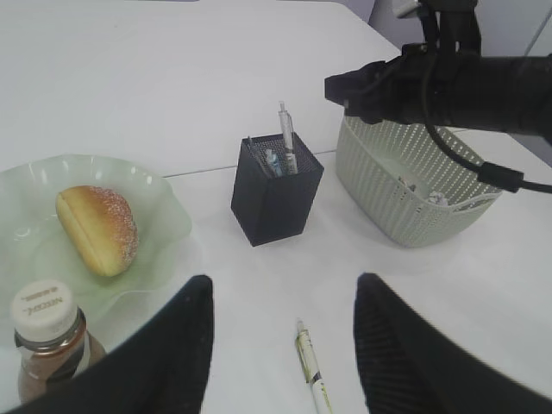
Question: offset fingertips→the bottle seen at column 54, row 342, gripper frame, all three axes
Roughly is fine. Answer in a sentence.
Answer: 13 cm left, 9 cm down and 9 cm forward to get there.

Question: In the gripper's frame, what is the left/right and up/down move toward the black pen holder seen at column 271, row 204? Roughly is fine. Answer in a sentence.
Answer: The in-plane displacement from the gripper axis to the black pen holder seen at column 271, row 204 amounts to 1 cm left and 11 cm down.

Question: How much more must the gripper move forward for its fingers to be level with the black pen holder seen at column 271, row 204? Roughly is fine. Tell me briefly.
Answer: Approximately 33 cm.

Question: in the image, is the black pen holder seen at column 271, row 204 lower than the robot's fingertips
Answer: No.

